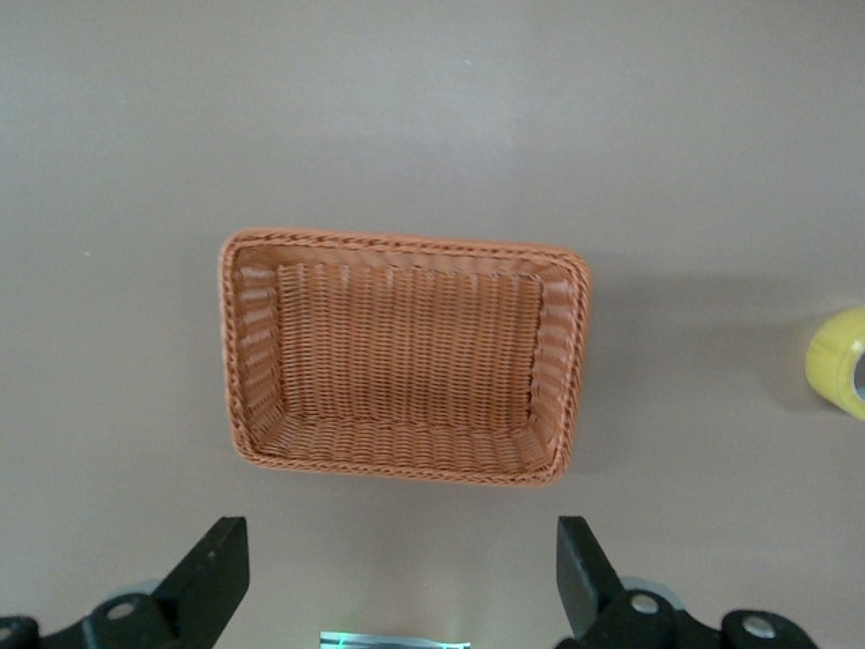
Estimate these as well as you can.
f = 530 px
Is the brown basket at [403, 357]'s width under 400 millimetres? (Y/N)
Y
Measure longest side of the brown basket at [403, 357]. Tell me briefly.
Roughly 343 millimetres at its longest.
